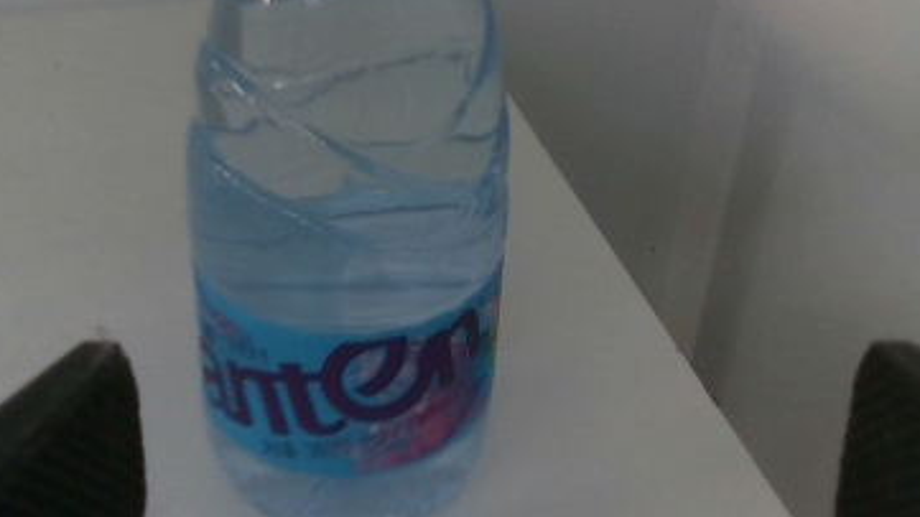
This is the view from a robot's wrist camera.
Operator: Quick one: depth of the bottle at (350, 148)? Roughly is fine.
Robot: Roughly 0.21 metres from the viewpoint.
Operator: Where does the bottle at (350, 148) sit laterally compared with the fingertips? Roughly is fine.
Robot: Close to 0.02 metres to the left.
